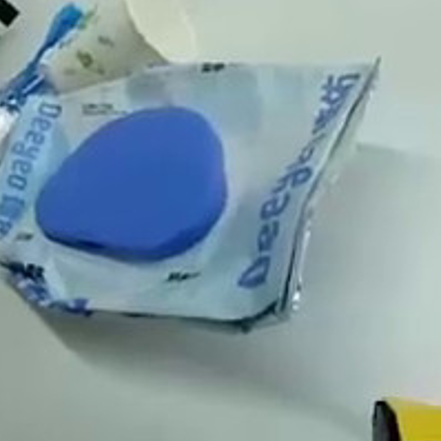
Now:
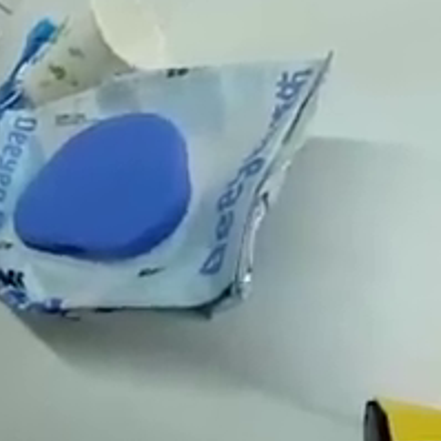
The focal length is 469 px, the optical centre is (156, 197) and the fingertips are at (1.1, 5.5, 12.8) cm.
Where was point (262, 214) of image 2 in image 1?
[311, 229]
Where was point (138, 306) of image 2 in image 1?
[170, 315]
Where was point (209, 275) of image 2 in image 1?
[250, 289]
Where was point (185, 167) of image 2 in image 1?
[220, 167]
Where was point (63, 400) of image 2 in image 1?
[77, 400]
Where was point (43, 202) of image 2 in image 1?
[66, 194]
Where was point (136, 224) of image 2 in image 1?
[168, 226]
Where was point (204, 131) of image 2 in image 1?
[241, 131]
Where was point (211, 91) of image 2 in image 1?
[247, 90]
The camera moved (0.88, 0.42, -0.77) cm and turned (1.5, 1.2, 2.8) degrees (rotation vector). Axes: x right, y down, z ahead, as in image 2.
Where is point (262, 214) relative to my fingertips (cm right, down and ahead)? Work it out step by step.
Match in image 1: (311, 229)
Lens distortion: too large to triangulate
Depth ≈ 12.7 cm
Right of the camera = (x - centre x) * depth / focal length = (262 - 156) * 12.7 / 469 = 2.9 cm
Down from the camera = (y - centre y) * depth / focal length = (214 - 197) * 12.7 / 469 = 0.5 cm
Offset = (right, down, depth) - fingertips = (2.9, 0.5, 12.7) - (1.1, 5.5, 12.8) = (1.8, -5.0, -0.1) cm
Between the fingers? no
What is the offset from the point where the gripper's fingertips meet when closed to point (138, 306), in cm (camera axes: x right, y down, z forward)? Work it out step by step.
Match in image 1: (170, 315)
Lens distortion: small
Corrected for the turn = (170, 315) rotated by (-1.5, -1.2, -2.8) degrees = (166, 327)
Shift in x = 166 - 138 = 28 px
Pixels from centre = 166 - 156 = 10 px
Depth = (focal length * move right - pixels from centre * move ahead) / shift = (469 * 0.88 - 10 * (-0.77)) / 28 = (412.72 - (-7.7)) / 28 = 420.42 / 28 = 15.0 cm
Right of the camera = (x - centre x) * depth / focal length = (138 - 156) * 15.0 / 469 = -0.6 cm
Down from the camera = (y - centre y) * depth / focal length = (306 - 197) * 15.0 / 469 = 3.5 cm
Offset = (right, down, depth) - fingertips = (-0.6, 3.5, 15.0) - (1.1, 5.5, 12.8) = (-1.7, -2.0, 2.2) cm
Between the fingers? no
